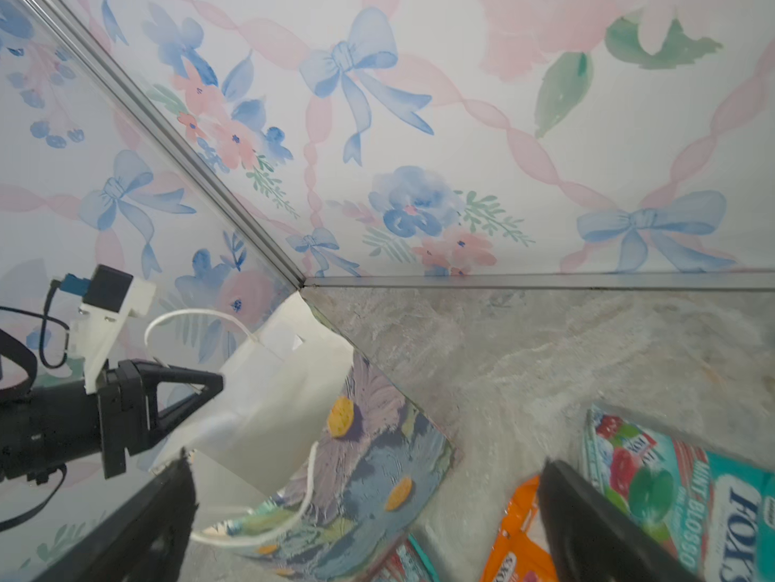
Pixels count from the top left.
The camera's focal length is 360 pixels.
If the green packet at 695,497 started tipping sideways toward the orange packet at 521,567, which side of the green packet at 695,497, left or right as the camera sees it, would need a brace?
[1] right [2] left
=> [2]
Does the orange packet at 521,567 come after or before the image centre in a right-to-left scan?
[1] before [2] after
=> [1]
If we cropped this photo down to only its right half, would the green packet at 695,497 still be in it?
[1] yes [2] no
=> [1]
